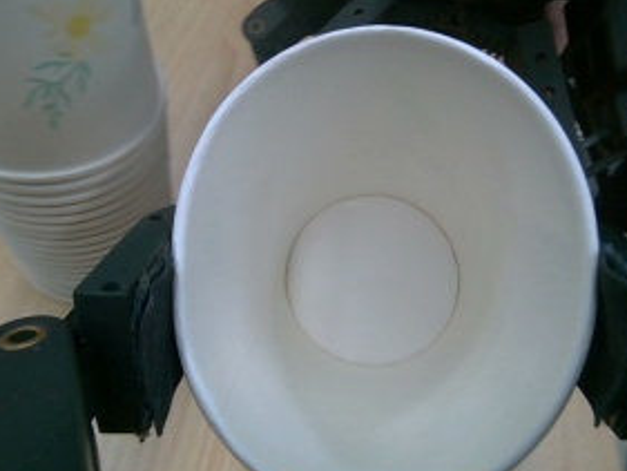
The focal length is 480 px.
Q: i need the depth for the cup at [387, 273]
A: 11.9 centimetres.
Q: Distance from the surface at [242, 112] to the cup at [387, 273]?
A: 5.6 centimetres.
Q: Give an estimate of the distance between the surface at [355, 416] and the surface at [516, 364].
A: 3.1 centimetres.
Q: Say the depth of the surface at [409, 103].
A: 9.2 centimetres.
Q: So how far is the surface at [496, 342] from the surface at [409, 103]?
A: 4.8 centimetres.
